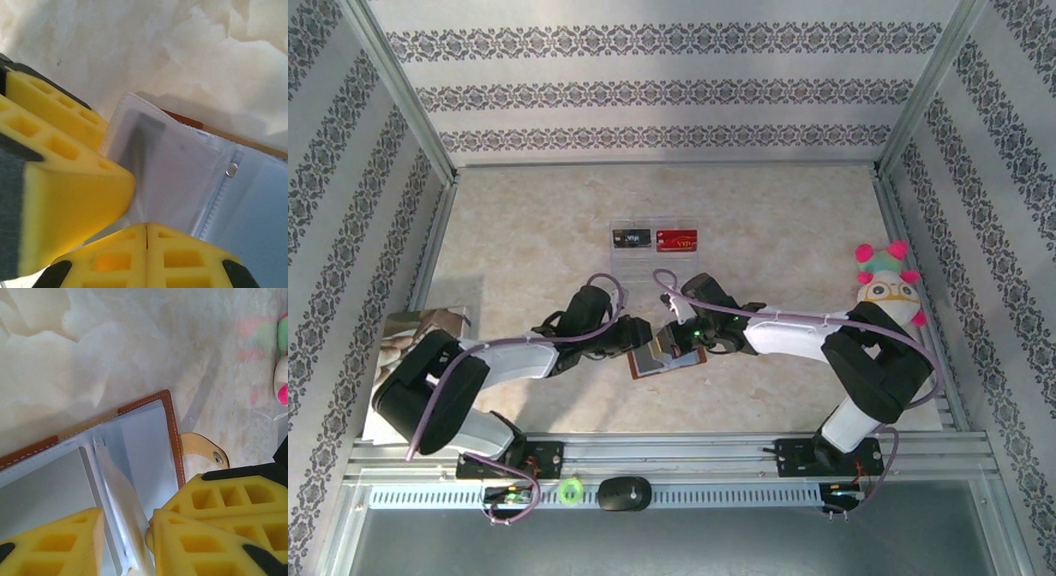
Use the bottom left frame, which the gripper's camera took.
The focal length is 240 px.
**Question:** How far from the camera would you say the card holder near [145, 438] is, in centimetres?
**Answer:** Roughly 15.8 centimetres.

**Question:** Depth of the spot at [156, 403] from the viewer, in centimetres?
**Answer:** The depth is 17.5 centimetres.

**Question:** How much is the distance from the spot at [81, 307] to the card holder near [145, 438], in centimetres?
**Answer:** roughly 8.6 centimetres

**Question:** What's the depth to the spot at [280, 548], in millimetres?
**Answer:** The camera is 95 millimetres from the spot at [280, 548].

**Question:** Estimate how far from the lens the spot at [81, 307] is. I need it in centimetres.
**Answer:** 11.9 centimetres, roughly.

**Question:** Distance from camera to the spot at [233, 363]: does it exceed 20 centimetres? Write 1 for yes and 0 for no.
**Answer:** 1

